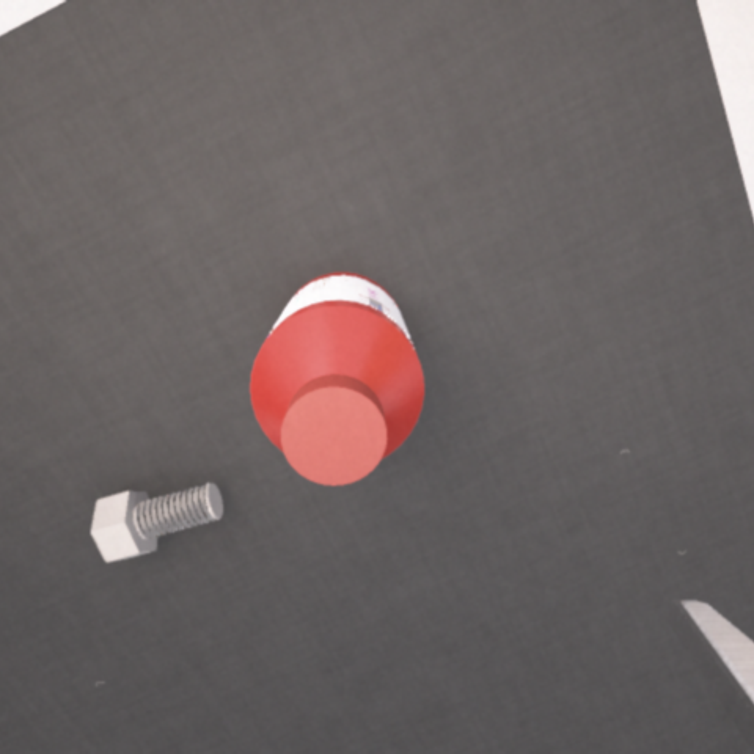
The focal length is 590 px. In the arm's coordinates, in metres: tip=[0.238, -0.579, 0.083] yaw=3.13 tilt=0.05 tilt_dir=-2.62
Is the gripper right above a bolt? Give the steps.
Bolt: pixel (148, 519)
Going straight down, the gripper lands at: (329, 415)
Offset right in the picture ≈ -0.097 m
Offset up in the picture ≈ -0.097 m
Picture right, in the arm's axes = (cos(yaw), sin(yaw)) = (cos(3.13), sin(3.13)) = (-1.000, 0.012)
Picture up, in the arm's axes = (-sin(yaw), cos(yaw)) = (-0.012, -1.000)
Move = offset right * picture right + offset up * picture up = -0.097 * (-1.000, 0.012) + (-0.097) * (-0.012, -1.000) = (0.098, 0.096) m
New position = tip + move = (0.238, -0.579) + (0.098, 0.096) = (0.336, -0.483) m
Length of the move = sqrt(0.098^2 + 0.096^2) = 0.137 m
Lined up (within 0.02 m)? 0.137 >= 0.02, so no
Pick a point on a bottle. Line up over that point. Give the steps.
Bottle: pixel (340, 376)
Going straight down, the gripper lands at: (329, 415)
Offset right in the picture ≈ 0.003 m
Offset up in the picture ≈ 0.009 m
Picture right, in the arm's axes = (cos(yaw), sin(yaw)) = (cos(3.13), sin(3.13)) = (-1.000, 0.012)
Picture up, in the arm's axes = (-sin(yaw), cos(yaw)) = (-0.012, -1.000)
Move = offset right * picture right + offset up * picture up = 0.003 * (-1.000, 0.012) + 0.009 * (-0.012, -1.000) = (-0.003, -0.009) m
New position = tip + move = (0.238, -0.579) + (-0.003, -0.009) = (0.235, -0.588) m
Length of the move = sqrt((-0.003)^2 + (-0.009)^2) = 0.009 m
Already lined up (within 0.02 m)? 0.009 < 0.02, so yes
